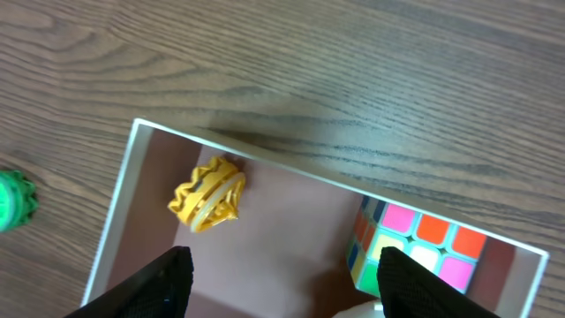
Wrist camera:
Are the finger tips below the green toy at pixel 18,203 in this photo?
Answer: yes
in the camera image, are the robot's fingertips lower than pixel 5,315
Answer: no
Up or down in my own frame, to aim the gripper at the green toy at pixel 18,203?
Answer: down
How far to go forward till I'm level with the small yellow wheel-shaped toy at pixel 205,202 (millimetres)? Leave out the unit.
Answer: 76
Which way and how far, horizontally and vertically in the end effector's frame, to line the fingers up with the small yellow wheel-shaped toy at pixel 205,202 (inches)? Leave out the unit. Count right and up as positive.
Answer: [-1.8, -1.0]
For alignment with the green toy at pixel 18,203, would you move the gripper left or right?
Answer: left
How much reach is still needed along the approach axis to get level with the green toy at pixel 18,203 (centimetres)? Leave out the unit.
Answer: 11.7
